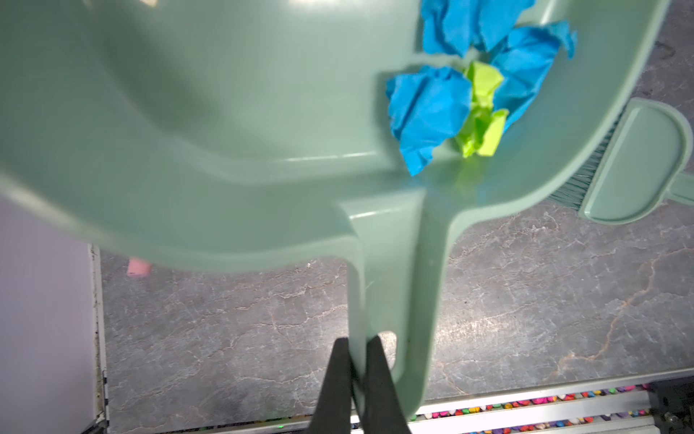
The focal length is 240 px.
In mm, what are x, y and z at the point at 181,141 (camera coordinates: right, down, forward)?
(-46, -18, 65)

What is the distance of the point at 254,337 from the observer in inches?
14.09

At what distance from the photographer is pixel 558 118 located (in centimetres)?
7.6

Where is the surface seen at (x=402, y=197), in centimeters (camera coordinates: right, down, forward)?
(1.4, -0.4, 6.8)

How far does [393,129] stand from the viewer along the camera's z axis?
79 millimetres

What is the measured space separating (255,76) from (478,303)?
1.237ft

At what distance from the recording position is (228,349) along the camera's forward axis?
35.9 centimetres

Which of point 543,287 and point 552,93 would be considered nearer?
point 552,93

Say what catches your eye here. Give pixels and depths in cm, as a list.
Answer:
- dustpan (225, 131): 7.0 cm
- paper scraps (432, 109): 7.7 cm

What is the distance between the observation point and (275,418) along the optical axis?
0.345 metres

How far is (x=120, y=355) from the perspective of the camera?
0.367 metres

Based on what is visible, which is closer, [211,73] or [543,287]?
[211,73]

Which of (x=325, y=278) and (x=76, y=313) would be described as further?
(x=76, y=313)

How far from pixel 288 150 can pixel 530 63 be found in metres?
0.079

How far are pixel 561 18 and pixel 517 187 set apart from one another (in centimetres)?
5.3

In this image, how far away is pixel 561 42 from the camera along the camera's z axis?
73 millimetres

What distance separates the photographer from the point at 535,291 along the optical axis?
13.42 inches

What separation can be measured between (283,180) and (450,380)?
1.254 ft
